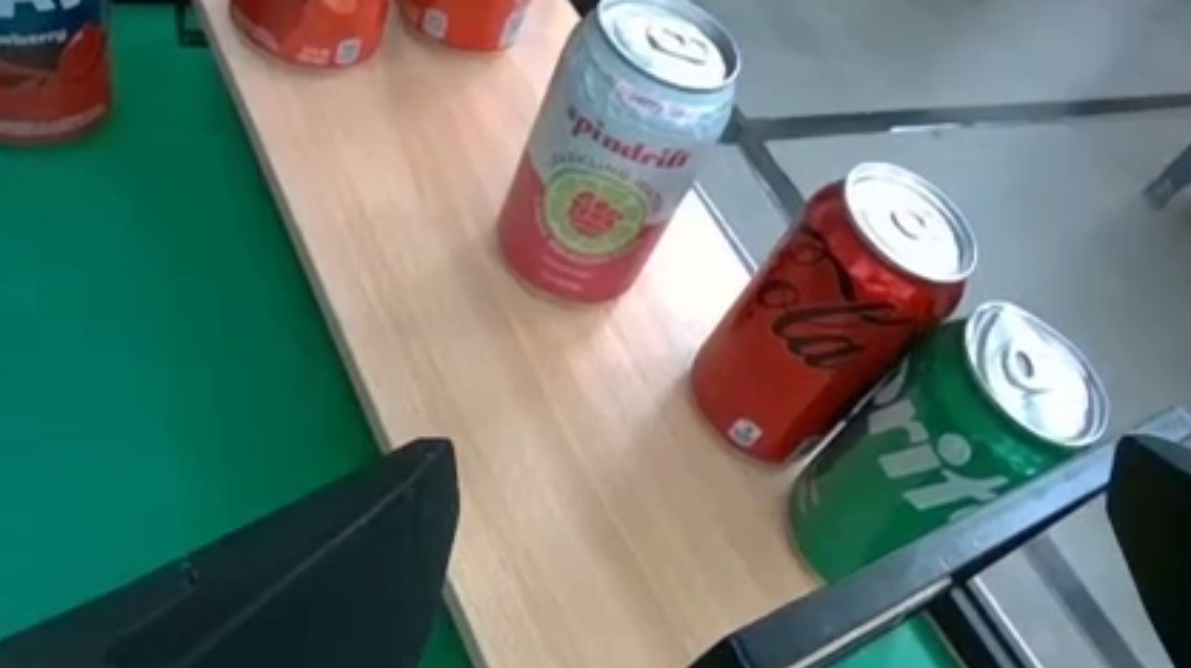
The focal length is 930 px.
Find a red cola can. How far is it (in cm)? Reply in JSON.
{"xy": [866, 272], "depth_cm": 31.1}
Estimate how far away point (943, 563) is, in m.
0.22
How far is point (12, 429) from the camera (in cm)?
31.5
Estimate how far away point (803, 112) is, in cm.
221.5
